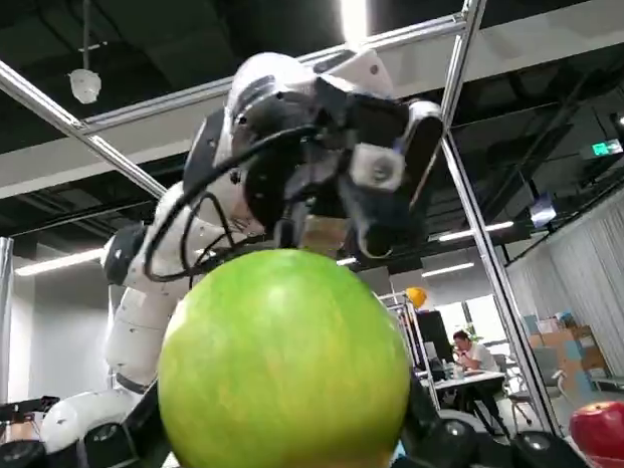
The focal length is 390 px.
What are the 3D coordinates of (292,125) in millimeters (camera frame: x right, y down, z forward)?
(-11, -65, 233)

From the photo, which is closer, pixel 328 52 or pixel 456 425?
pixel 456 425

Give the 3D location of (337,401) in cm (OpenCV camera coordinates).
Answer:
(0.6, 4.2, 9.8)

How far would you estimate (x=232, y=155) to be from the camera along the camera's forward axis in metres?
0.257

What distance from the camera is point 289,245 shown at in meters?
0.228

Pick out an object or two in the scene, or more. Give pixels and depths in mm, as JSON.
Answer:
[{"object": "green apple", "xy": [283, 360], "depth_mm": 99}]

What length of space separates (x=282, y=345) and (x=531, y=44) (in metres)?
3.148

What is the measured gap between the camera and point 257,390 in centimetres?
9.6

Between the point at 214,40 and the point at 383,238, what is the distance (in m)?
2.729

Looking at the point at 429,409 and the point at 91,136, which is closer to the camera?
the point at 429,409

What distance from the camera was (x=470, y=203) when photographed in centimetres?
136.3

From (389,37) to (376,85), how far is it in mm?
862

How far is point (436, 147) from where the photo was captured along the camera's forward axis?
225mm

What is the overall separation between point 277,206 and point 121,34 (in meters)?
2.689

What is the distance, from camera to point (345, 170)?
0.200 meters

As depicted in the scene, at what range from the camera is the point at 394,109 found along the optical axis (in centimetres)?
20.8

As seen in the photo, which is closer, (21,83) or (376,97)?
(376,97)

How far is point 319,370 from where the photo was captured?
9.9 cm
